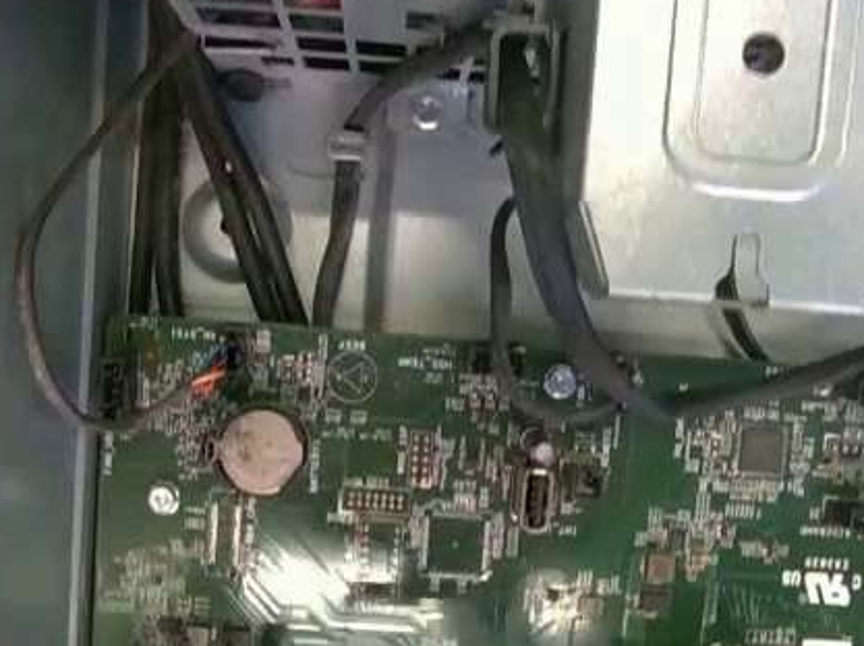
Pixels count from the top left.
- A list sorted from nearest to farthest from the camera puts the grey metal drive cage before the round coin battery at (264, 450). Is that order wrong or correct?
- correct
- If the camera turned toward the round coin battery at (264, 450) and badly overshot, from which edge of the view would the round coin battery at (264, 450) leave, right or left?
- right
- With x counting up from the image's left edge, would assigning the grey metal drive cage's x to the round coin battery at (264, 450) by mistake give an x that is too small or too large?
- too large
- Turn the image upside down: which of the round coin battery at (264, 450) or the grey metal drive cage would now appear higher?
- the round coin battery
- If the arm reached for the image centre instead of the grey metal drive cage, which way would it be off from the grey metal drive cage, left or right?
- left
